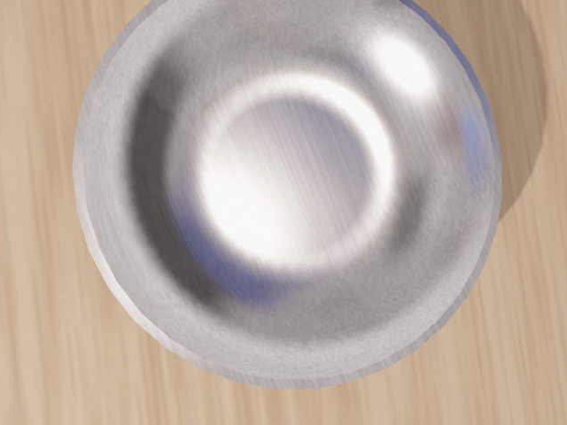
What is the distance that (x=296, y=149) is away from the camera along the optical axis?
21.5 cm

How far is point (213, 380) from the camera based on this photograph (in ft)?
0.68

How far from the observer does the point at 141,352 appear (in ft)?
0.67

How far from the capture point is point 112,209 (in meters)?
0.19

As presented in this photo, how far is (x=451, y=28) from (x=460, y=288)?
0.367 feet

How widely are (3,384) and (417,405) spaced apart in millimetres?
151

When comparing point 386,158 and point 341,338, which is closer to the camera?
point 341,338

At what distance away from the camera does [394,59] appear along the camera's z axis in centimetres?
21.1

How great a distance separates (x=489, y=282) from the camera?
0.23 m

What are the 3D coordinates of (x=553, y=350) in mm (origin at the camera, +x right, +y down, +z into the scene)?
(113, 58, 231)

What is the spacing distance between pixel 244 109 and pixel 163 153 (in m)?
0.04

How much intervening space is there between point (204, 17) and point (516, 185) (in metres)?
0.14

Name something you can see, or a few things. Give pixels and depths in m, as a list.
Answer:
- bowl (287, 183): 0.213 m

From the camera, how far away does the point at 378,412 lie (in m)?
0.22

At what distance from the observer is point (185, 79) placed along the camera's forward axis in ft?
0.67

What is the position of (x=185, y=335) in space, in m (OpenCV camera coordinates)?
(-0.031, 0.039, 0.182)
